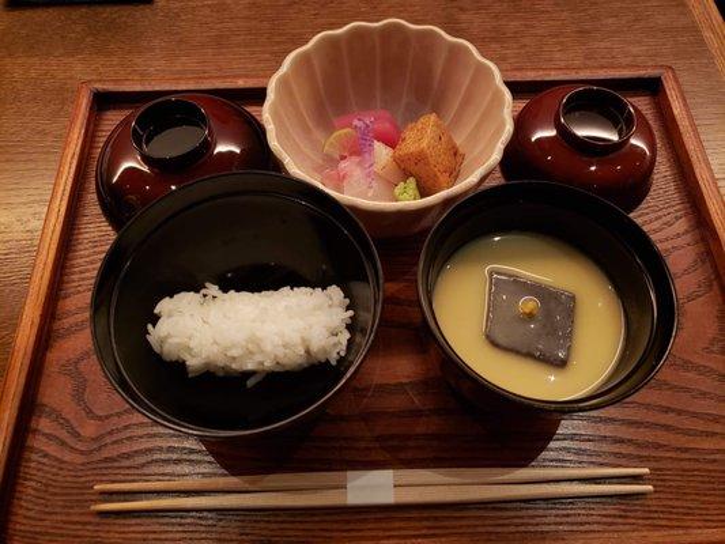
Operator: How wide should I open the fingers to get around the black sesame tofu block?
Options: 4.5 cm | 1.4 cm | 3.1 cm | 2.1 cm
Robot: 4.5 cm
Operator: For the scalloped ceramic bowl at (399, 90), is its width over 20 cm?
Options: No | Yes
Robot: No
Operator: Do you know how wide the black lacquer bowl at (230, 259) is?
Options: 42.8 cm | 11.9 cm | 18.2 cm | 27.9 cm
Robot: 11.9 cm
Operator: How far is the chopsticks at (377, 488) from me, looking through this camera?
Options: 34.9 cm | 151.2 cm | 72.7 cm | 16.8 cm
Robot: 34.9 cm
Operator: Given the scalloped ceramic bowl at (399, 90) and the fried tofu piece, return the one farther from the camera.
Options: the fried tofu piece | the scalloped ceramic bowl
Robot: the scalloped ceramic bowl
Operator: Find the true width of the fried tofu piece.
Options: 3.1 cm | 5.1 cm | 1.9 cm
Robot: 3.1 cm
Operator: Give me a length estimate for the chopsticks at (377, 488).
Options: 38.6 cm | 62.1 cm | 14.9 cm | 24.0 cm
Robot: 24.0 cm
